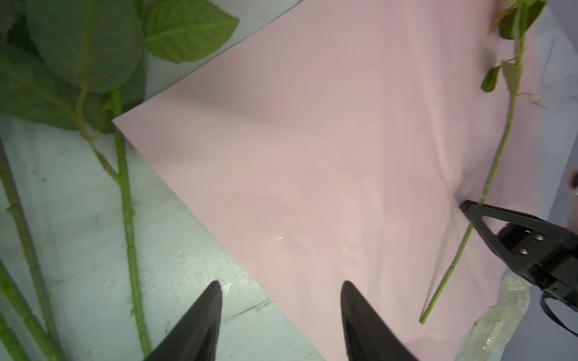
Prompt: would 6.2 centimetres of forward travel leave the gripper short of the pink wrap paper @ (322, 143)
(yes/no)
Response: yes

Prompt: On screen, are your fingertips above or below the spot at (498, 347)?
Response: above

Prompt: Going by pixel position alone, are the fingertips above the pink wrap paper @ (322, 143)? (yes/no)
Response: no

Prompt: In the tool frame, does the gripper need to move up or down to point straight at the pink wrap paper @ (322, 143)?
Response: up

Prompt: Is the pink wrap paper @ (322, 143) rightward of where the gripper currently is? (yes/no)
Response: yes

